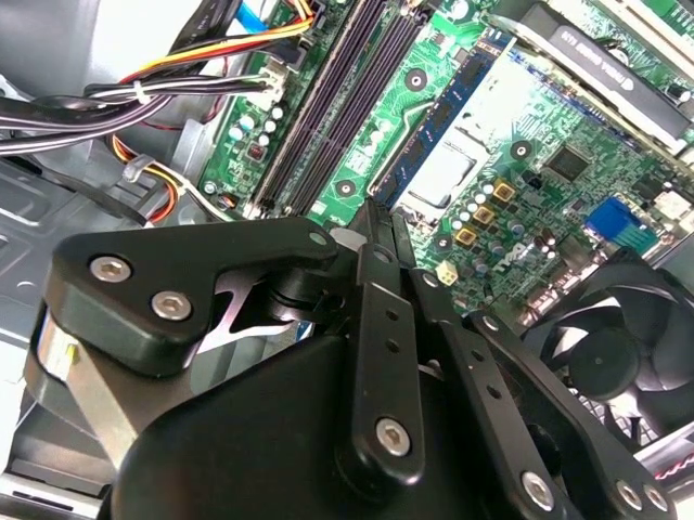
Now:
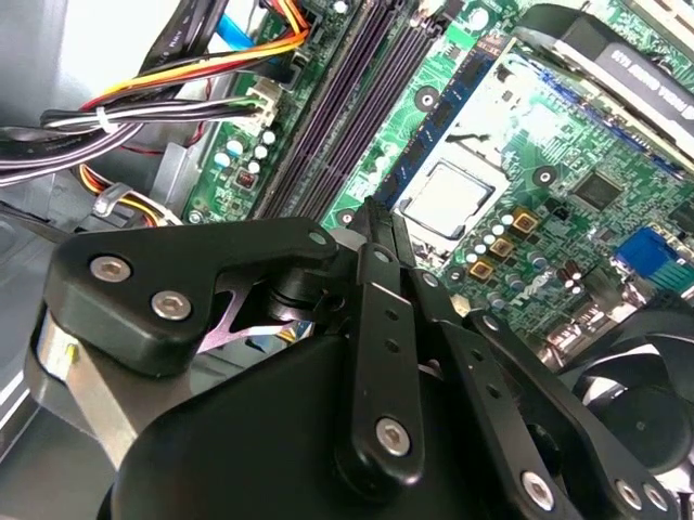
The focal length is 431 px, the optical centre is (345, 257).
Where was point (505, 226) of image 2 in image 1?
[487, 196]
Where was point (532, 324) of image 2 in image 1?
[514, 289]
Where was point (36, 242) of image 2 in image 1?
[75, 201]
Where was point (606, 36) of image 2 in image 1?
[557, 20]
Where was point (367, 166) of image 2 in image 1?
[363, 140]
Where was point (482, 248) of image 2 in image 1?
[466, 216]
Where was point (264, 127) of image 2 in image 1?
[273, 103]
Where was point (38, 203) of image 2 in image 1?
[76, 168]
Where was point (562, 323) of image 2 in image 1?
[540, 288]
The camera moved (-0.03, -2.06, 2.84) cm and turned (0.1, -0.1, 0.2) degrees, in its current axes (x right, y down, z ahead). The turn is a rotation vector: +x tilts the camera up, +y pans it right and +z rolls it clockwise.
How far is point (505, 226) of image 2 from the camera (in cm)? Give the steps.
Match in image 1: (487, 196)
Lens distortion: small
With the camera's turn undone = (487, 196) rotated by (-0.1, 0.1, -0.2) degrees = (488, 196)
Parallax in y = 196 - 226 = -30 px
Pixels from centre = 196 - 257 = -61 px
Depth = (focal length · move down - pixels from centre · move ahead) / parallax = (431 · (-2.06) - (-61) · 2.84) / (-30) = (-887.86 - (-173.24)) / (-30) = -714.62 / (-30) = 23.8 cm
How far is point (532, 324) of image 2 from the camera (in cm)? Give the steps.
Match in image 1: (514, 289)
Lens distortion: small
With the camera's turn undone = (514, 289) rotated by (-0.1, 0.1, -0.2) degrees = (515, 289)
Parallax in y = 289 - 324 = -35 px
Pixels from centre = 289 - 257 = 32 px
Depth = (focal length · move down - pixels from centre · move ahead) / parallax = (431 · (-2.06) - 32 · 2.84) / (-35) = (-887.86 - 90.88) / (-35) = -978.74 / (-35) = 28.0 cm
